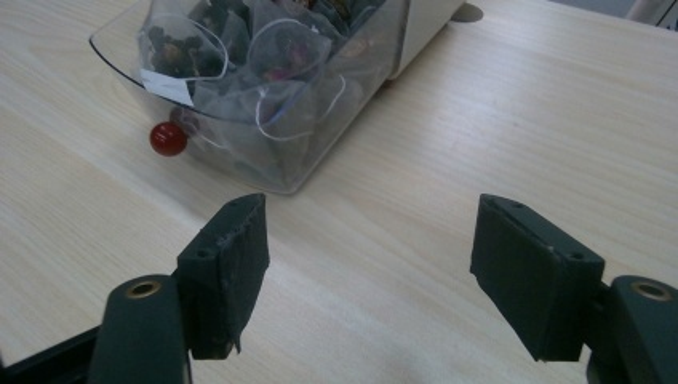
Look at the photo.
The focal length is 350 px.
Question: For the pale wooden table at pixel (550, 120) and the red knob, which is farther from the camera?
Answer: Seen from the camera, of the pale wooden table and the red knob the further one is the pale wooden table.

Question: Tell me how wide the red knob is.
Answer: To grasp the red knob, the gripper must open about 1.8 centimeters.

